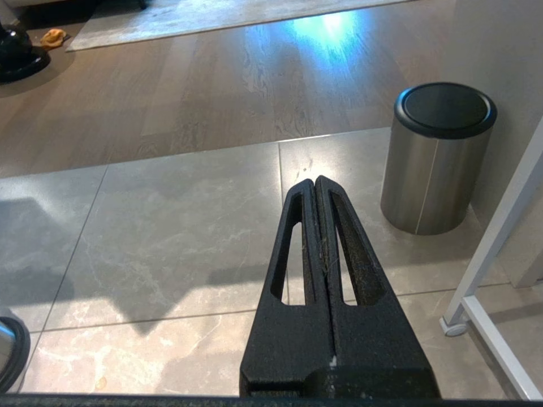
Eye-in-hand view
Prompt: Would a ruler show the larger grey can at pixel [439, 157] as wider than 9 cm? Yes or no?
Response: yes

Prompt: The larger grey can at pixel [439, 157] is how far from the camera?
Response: It's about 73.9 cm away.

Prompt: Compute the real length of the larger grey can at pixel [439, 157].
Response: Maybe 36.1 cm.

